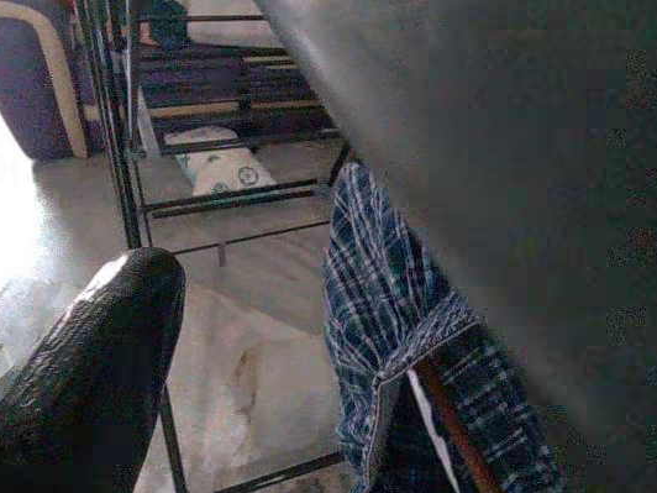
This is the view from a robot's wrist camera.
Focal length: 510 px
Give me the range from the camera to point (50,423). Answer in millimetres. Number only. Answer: 60
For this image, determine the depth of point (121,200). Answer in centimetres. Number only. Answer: 55.6
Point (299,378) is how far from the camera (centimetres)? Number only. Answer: 89.4
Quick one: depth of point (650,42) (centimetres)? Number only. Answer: 4.2
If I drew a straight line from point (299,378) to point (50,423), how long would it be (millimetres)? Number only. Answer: 862
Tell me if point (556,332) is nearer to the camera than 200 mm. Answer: yes
